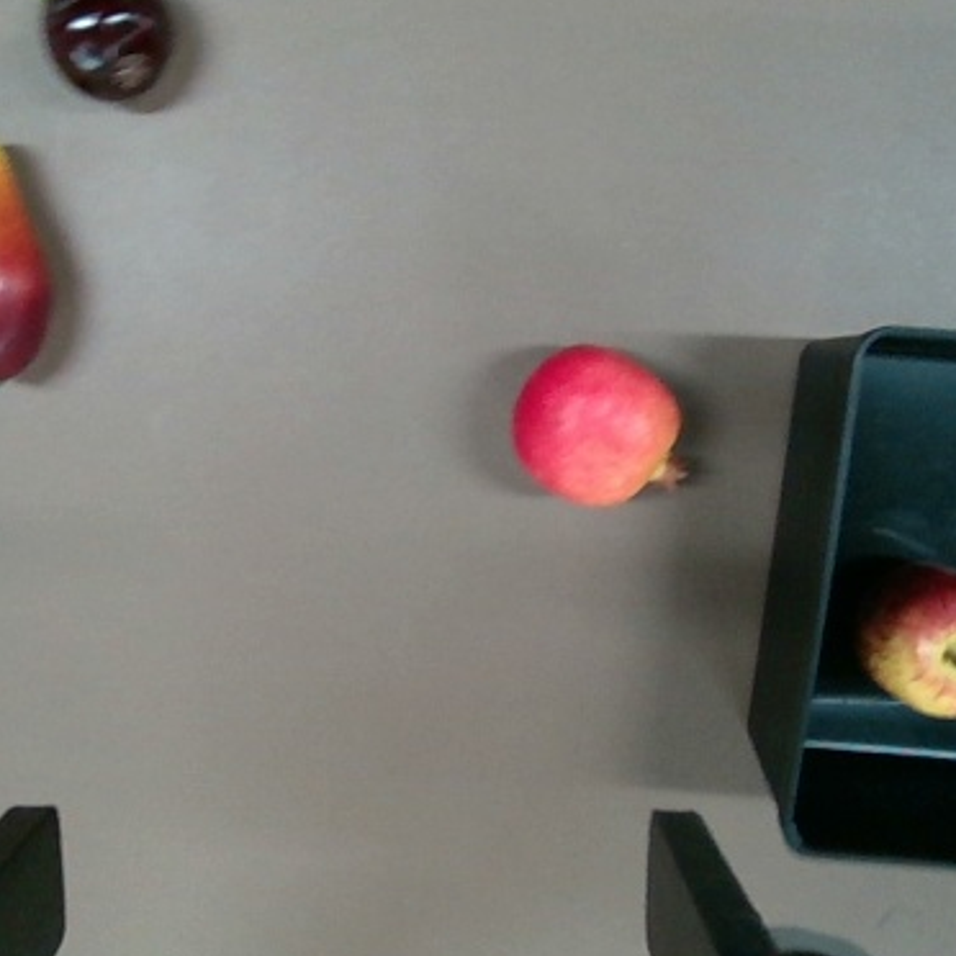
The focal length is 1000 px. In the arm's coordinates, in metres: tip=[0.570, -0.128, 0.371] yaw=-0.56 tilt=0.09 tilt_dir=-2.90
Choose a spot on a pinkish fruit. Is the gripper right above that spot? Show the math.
Pinkish fruit: pixel (594, 417)
Where the gripper would land: (442, 494)
Gap right in the image ≈ 0.072 m
Gap up in the image ≈ 0.047 m
Image right, in the arm's axes = (cos(yaw), sin(yaw)) = (cos(-0.56), sin(-0.56)) = (0.847, -0.531)
Image up, in the arm's axes = (-sin(yaw), cos(yaw)) = (0.531, 0.847)
Move = gap right · image right + gap up · image up = 0.072 · (0.847, -0.531) + 0.047 · (0.531, 0.847) = (0.086, 0.002) m
New position = tip + move = (0.570, -0.128) + (0.086, 0.002) = (0.656, -0.126) m
Distance to move = √(0.086² + 0.002²) = 0.086 m
Lined up (within 0.02 m)? 0.086 ≥ 0.02, so no
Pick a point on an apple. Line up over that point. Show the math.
Apple: pixel (941, 636)
Where the gripper would land: (442, 494)
Gap right in the image ≈ 0.236 m
Gap up in the image ≈ -0.058 m
Image right, in the arm's axes = (cos(yaw), sin(yaw)) = (cos(-0.56), sin(-0.56)) = (0.847, -0.531)
Image up, in the arm's axes = (-sin(yaw), cos(yaw)) = (0.531, 0.847)
Move = gap right · image right + gap up · image up = 0.236 · (0.847, -0.531) + (-0.058) · (0.531, 0.847) = (0.169, -0.174) m
New position = tip + move = (0.570, -0.128) + (0.169, -0.174) = (0.739, -0.302) m
Distance to move = √(0.169² + (-0.174)²) = 0.243 m
Already lined up (within 0.02 m)? 0.243 ≥ 0.02, so no
